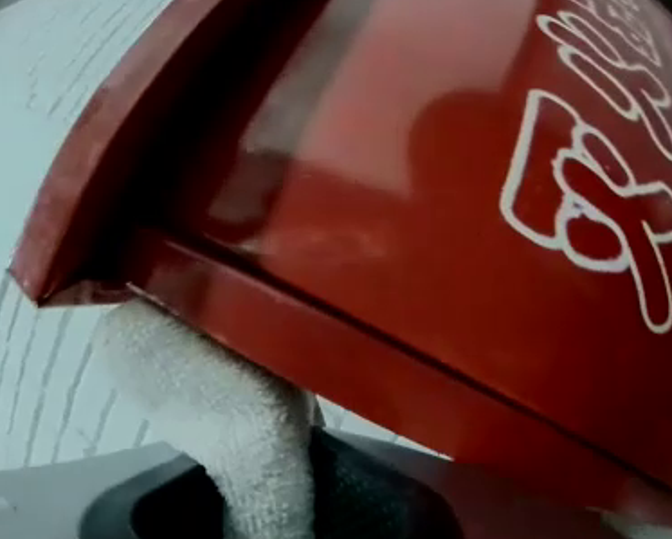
### Estimate how far the surface at <208, 428> lies from the cloth located at <247, 456> in the physical scene. Report lengths in mm.
15 millimeters

### How much distance separates the camera from the surface at <240, 383>? Report lengths in mm.
71 millimeters

### am i right that the surface at <244, 518> is further from camera than the surface at <54, 406>
True or false?
false

